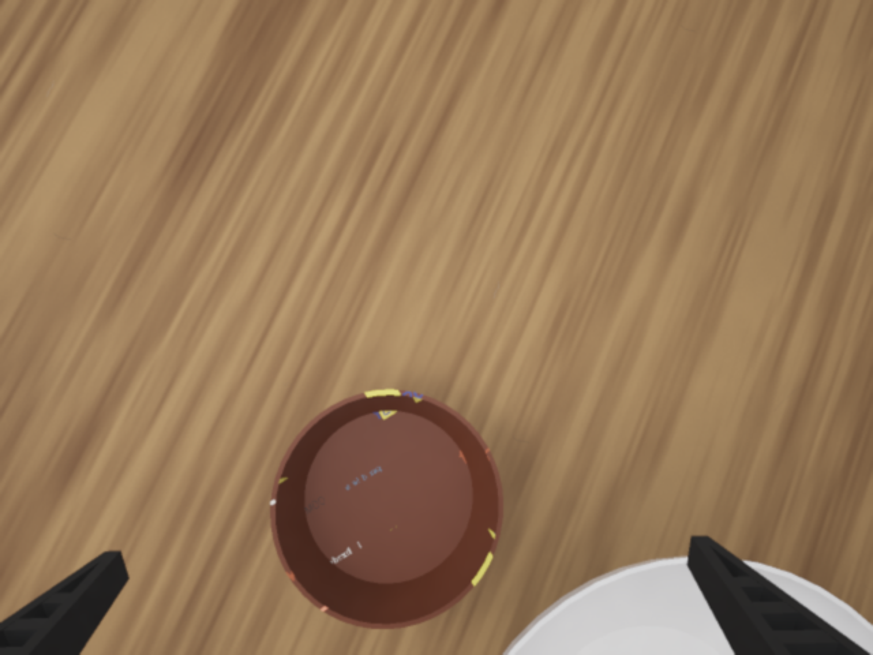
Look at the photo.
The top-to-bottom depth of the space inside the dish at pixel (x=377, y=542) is 13 millimetres.
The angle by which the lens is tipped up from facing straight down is 7°.
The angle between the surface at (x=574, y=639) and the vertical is 55°.
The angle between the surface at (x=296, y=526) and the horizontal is 67°.
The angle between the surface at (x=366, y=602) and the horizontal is 67°.
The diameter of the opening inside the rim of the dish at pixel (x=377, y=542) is 63 millimetres.
